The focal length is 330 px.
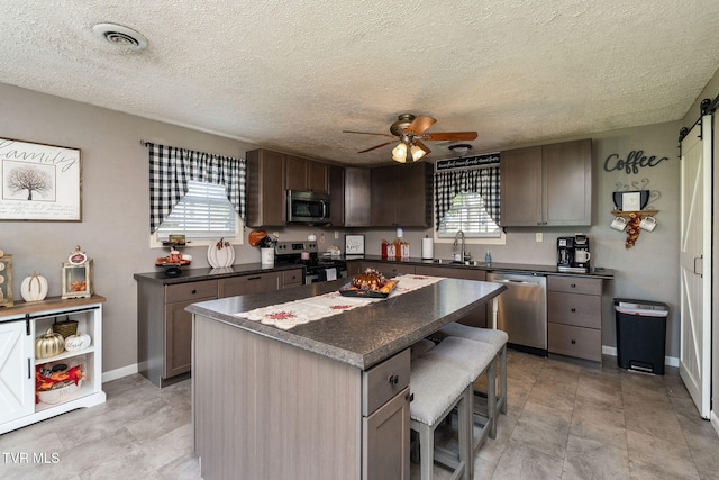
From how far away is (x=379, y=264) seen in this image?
466 cm

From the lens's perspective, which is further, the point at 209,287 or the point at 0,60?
the point at 209,287

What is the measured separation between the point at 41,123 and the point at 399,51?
2.77 meters

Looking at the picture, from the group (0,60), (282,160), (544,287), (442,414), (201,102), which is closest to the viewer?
(442,414)

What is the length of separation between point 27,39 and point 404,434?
9.30 feet

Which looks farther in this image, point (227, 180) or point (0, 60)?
point (227, 180)

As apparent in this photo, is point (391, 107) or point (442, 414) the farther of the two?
point (391, 107)

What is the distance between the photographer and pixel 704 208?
2281mm

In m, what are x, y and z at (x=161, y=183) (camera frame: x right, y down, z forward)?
(-1.93, -0.55, 3.23)

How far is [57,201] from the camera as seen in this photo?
2.64 metres

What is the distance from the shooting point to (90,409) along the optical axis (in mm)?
2432

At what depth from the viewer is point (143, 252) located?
3.13 metres

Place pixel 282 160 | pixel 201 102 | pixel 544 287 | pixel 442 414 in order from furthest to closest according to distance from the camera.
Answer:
1. pixel 282 160
2. pixel 544 287
3. pixel 201 102
4. pixel 442 414

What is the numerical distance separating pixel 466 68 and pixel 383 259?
306 centimetres

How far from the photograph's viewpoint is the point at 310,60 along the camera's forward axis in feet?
6.86

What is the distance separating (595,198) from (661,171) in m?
0.57

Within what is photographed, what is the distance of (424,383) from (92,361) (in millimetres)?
2618

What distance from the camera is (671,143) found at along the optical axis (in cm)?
323

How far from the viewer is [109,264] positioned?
115 inches

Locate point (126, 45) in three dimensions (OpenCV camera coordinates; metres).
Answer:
(-1.34, -1.12, 1.91)

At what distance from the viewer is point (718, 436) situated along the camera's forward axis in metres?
2.09

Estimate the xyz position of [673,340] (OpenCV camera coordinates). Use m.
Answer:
(3.01, 0.96, 3.18)

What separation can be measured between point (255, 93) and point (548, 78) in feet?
7.06
